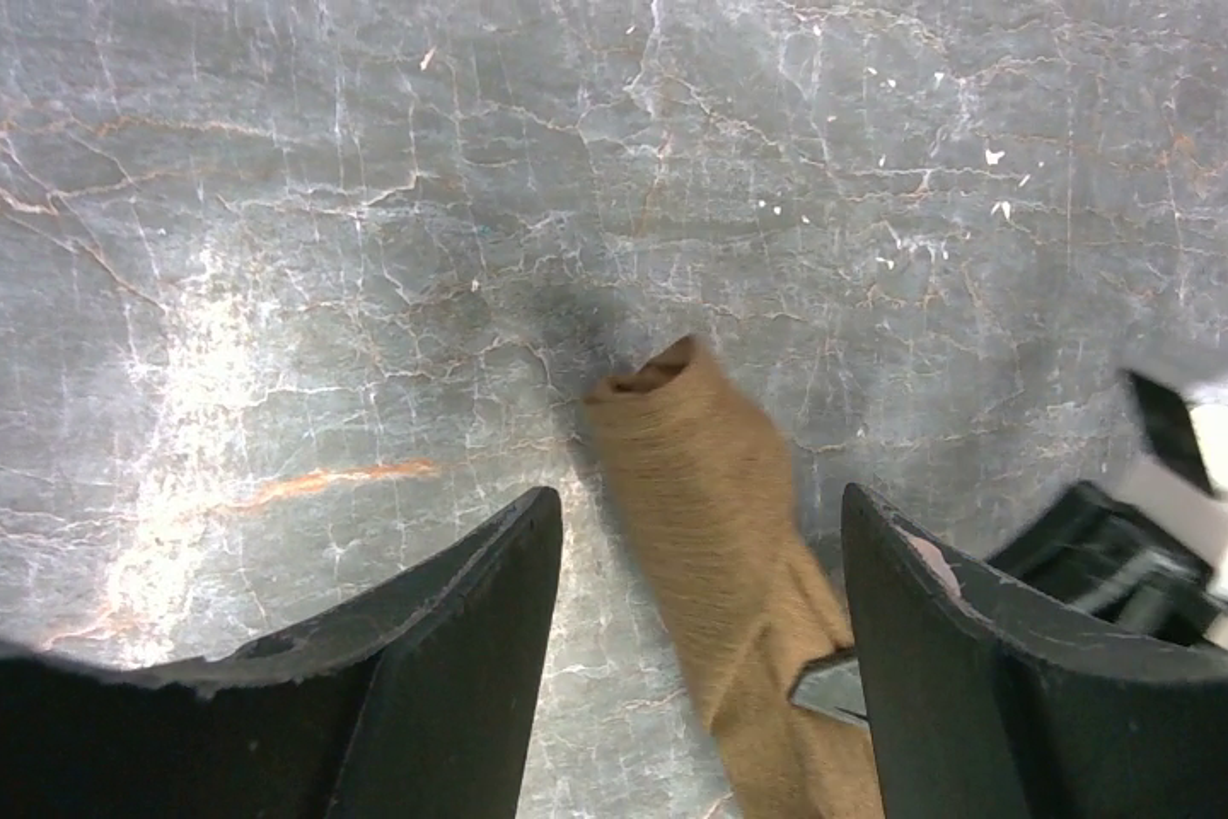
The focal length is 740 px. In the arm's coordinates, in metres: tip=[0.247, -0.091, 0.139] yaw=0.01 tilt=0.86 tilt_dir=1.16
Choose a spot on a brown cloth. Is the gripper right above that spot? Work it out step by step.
Brown cloth: pixel (688, 442)
Where the gripper would land: (547, 424)
Offset right in the picture ~ 0.022 m
Offset up in the picture ~ 0.003 m
Picture right, in the arm's axes = (cos(yaw), sin(yaw)) = (cos(0.01), sin(0.01)) = (1.000, 0.010)
Picture up, in the arm's axes = (-sin(yaw), cos(yaw)) = (-0.010, 1.000)
Move = offset right * picture right + offset up * picture up = 0.022 * (1.000, 0.010) + 0.003 * (-0.010, 1.000) = (0.022, 0.003) m
Goal = tip + move = (0.247, -0.091) + (0.022, 0.003) = (0.269, -0.088) m
Length of the move = sqrt(0.022**2 + 0.003**2) = 0.022 m
Lined up (within 0.02 m)? 0.022 >= 0.02, so no
